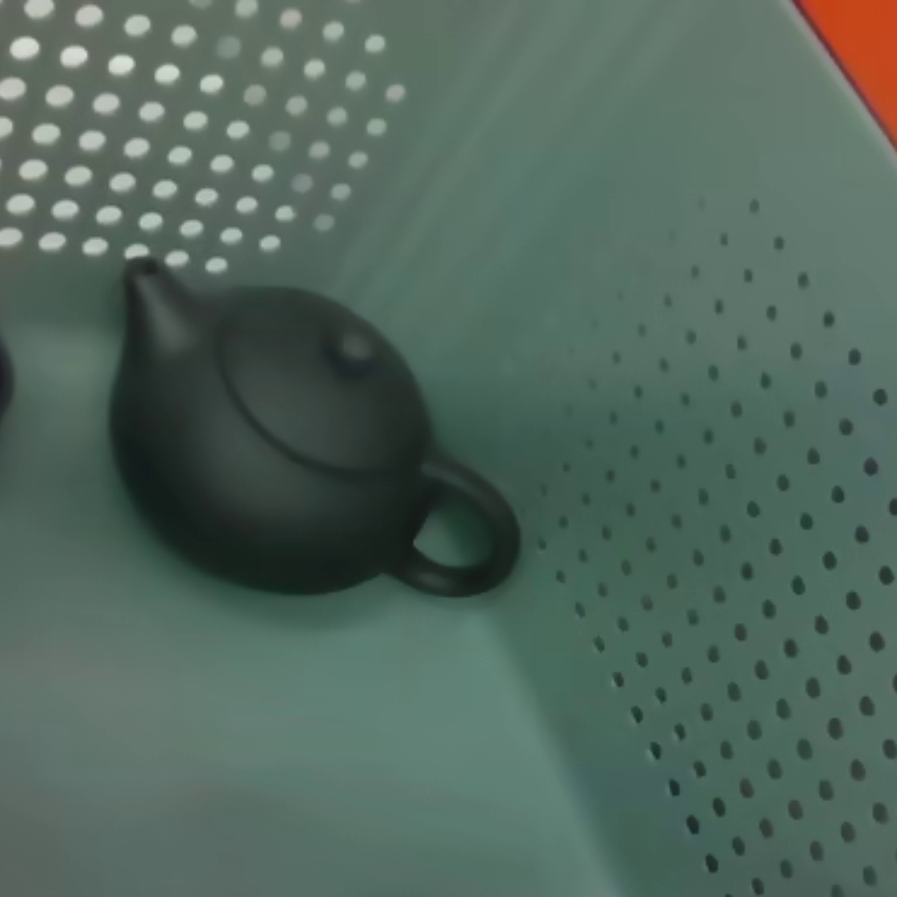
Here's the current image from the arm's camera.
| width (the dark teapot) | 9.0 centimetres. |
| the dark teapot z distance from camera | 32.8 centimetres. |
